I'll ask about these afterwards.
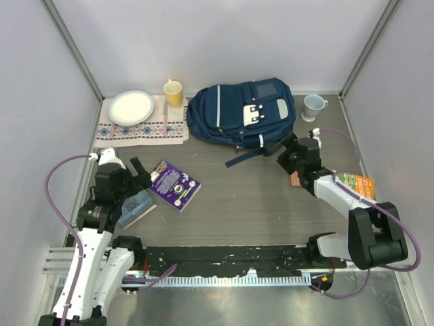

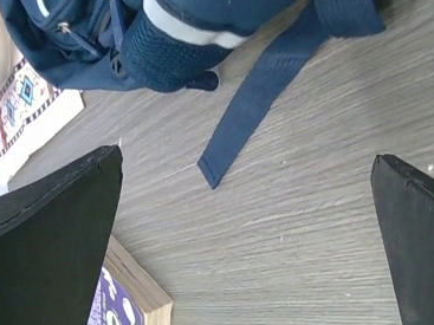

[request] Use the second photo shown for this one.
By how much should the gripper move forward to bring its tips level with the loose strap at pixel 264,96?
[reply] approximately 4.1 inches
